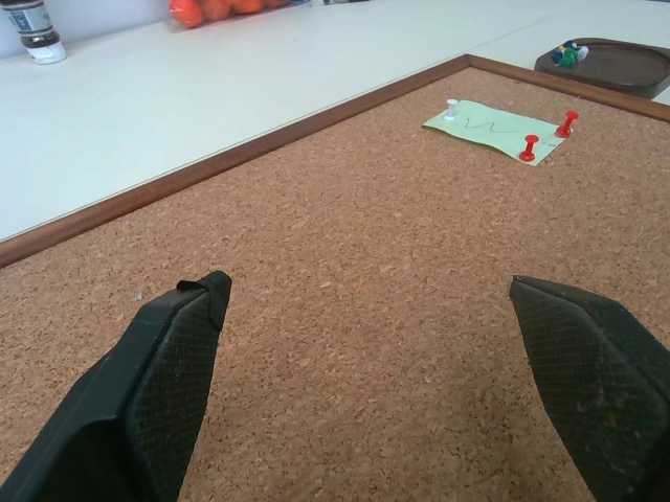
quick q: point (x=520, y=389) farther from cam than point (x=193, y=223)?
nope
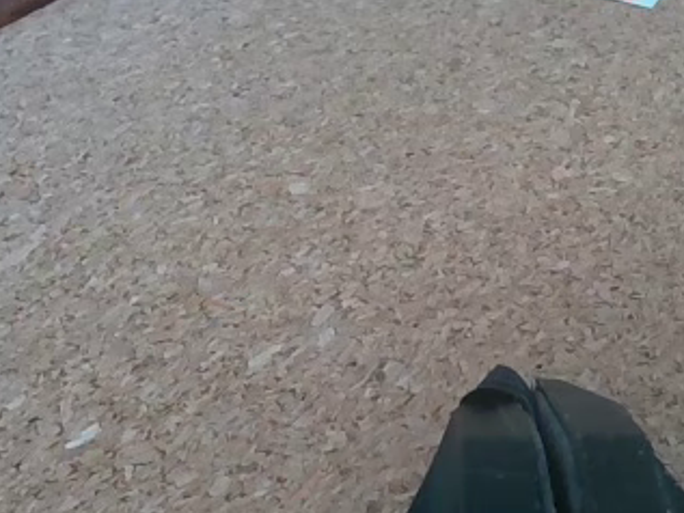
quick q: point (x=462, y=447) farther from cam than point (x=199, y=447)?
nope
